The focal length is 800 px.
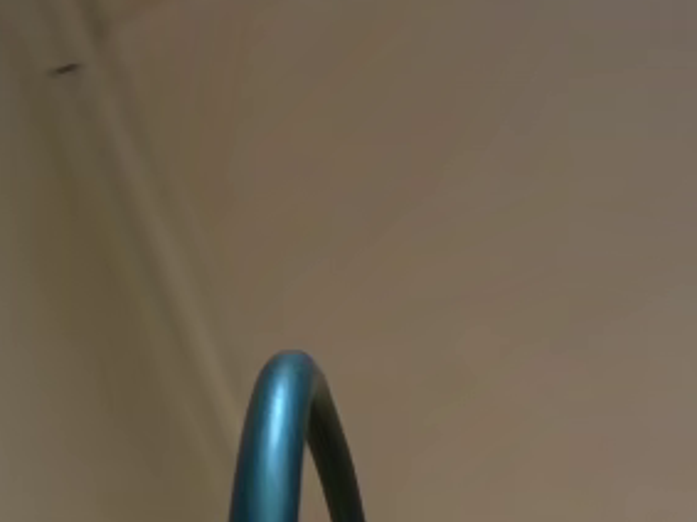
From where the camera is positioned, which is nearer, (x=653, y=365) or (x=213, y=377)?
(x=653, y=365)

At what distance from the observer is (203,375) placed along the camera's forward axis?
1.892 ft

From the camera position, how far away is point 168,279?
21.79 inches

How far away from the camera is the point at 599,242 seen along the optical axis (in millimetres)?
401

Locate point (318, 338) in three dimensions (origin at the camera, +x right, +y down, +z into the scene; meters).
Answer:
(-0.020, 0.050, 0.511)

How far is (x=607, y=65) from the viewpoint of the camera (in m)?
0.37

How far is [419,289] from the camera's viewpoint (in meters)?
0.46

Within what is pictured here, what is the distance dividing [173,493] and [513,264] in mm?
307

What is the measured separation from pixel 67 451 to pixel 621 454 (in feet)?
1.10

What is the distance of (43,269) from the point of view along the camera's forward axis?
0.51 meters

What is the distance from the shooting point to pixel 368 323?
48.8 cm

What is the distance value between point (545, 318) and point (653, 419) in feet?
0.24

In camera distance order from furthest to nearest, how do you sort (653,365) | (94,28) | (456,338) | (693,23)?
(94,28) → (456,338) → (653,365) → (693,23)

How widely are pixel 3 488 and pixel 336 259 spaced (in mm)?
248

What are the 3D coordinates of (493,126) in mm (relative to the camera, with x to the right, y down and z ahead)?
(69, -64, 403)

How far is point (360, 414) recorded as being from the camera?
0.52 meters

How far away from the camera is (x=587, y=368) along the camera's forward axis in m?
0.43

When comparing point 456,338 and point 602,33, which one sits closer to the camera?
point 602,33

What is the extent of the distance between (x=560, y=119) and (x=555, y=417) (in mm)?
165

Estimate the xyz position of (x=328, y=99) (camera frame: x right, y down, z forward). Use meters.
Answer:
(-0.012, -0.087, 0.440)

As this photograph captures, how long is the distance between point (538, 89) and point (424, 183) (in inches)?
2.99

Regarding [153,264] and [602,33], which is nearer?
[602,33]

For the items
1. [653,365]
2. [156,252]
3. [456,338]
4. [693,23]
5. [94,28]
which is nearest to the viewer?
[693,23]
